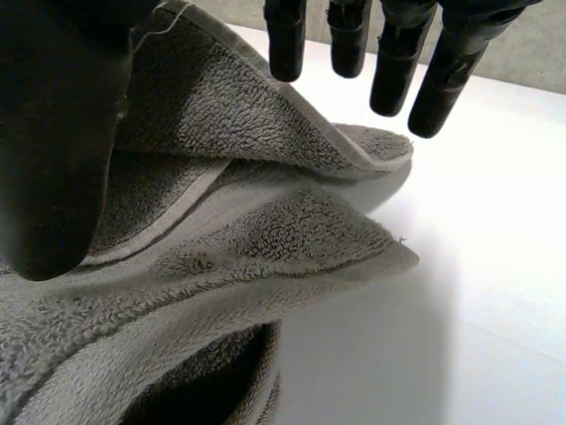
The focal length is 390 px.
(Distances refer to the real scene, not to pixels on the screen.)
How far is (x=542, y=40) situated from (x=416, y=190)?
0.389m

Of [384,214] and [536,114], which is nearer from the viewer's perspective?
[384,214]

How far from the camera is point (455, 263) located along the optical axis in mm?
289

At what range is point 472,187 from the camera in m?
0.364

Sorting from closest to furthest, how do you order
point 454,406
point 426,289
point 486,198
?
point 454,406, point 426,289, point 486,198

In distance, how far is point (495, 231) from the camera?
0.320 meters

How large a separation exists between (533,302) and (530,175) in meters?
0.171

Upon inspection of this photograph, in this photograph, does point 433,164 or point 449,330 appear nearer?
point 449,330

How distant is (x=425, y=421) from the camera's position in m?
0.203

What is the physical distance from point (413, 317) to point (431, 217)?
10.5 cm

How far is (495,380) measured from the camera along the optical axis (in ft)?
0.734

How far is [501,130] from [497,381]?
0.333 meters

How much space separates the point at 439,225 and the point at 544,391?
134 mm

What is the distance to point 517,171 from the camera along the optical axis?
0.392 metres

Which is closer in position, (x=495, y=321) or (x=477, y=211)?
(x=495, y=321)

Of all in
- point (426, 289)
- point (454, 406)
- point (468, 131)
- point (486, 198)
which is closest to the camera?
point (454, 406)

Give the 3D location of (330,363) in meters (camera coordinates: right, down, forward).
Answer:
(0.027, 0.086, 0.220)

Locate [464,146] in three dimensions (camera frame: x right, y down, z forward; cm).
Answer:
(19.4, -7.1, 42.4)

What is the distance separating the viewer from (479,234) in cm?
31.5

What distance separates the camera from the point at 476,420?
0.206 meters

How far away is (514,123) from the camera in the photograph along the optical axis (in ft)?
1.573

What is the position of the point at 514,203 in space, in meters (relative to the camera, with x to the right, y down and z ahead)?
(0.205, -0.008, 0.351)
